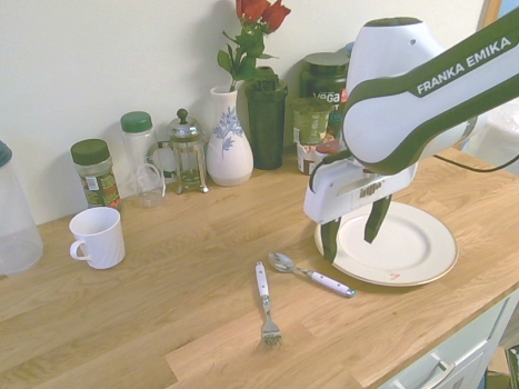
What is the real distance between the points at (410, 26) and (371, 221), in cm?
31.3
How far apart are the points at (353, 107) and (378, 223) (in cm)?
30.3
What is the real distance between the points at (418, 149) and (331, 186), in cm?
17.1
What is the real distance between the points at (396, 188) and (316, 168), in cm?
17.1
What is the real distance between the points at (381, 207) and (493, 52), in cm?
36.3
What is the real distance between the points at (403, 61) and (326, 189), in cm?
17.6
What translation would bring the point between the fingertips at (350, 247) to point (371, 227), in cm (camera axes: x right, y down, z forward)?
3.5, -3.3, 0.0
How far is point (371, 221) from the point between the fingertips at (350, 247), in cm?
5.4
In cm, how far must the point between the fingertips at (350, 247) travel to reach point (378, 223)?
5.8
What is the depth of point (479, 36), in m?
0.345
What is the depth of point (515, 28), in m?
0.324
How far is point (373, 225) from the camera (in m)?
0.711
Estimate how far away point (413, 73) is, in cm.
39.2
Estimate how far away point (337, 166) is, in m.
0.583
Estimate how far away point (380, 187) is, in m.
0.643
